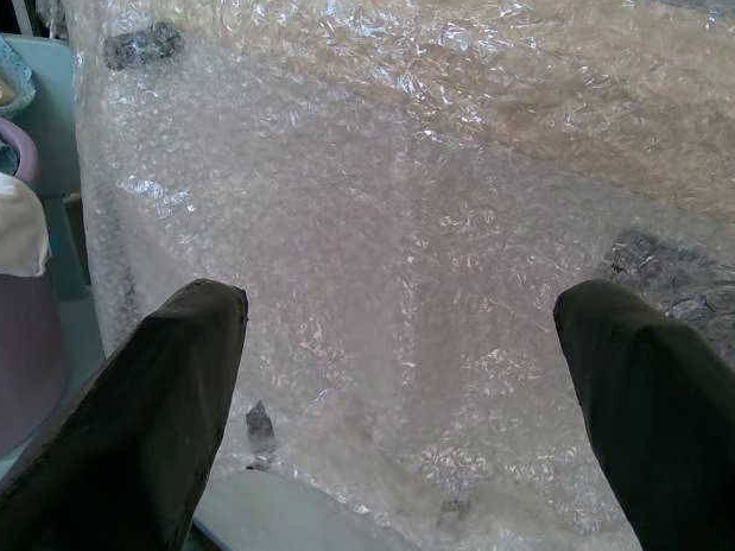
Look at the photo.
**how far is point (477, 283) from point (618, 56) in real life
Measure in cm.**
9.7 cm

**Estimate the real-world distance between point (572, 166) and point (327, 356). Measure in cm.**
15.6 cm

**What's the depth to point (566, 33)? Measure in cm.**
16.2 cm

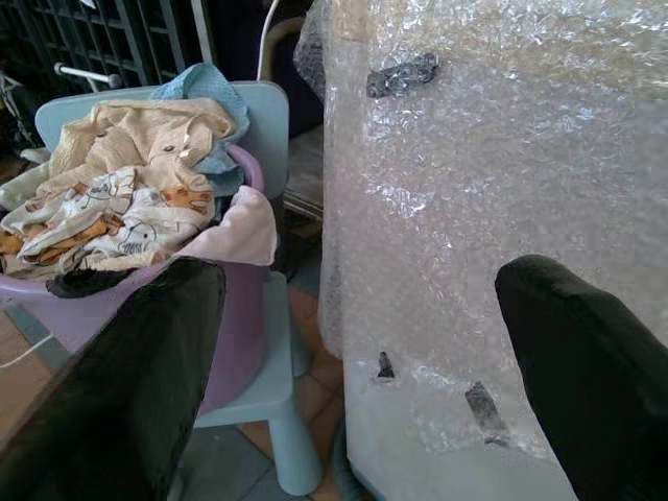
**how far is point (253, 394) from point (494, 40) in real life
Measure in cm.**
58.8 cm

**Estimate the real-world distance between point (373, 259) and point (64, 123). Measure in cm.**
52.5 cm

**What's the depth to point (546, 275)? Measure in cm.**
8.7 cm

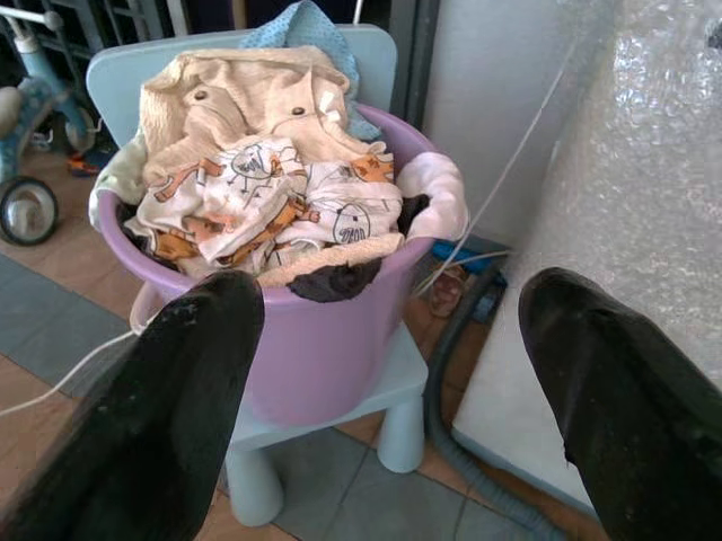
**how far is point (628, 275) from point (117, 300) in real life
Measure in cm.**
105.6 cm

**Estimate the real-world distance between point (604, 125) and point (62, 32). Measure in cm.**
150.5 cm

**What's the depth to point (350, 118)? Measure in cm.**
50.5 cm

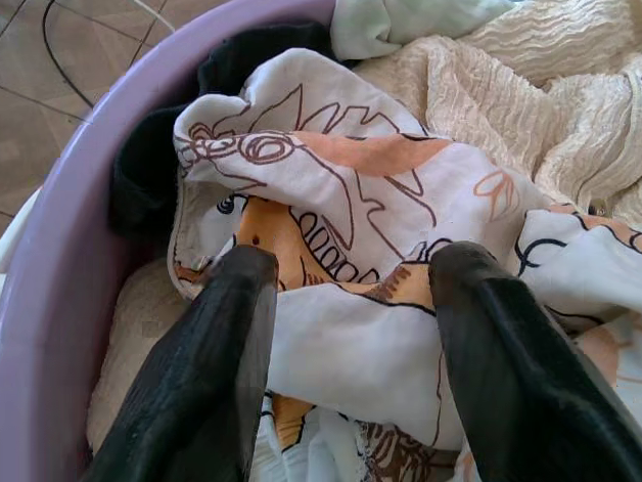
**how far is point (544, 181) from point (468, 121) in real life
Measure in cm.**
4.8 cm

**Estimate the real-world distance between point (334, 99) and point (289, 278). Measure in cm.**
7.8 cm

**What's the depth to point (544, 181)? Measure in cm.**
19.4 cm

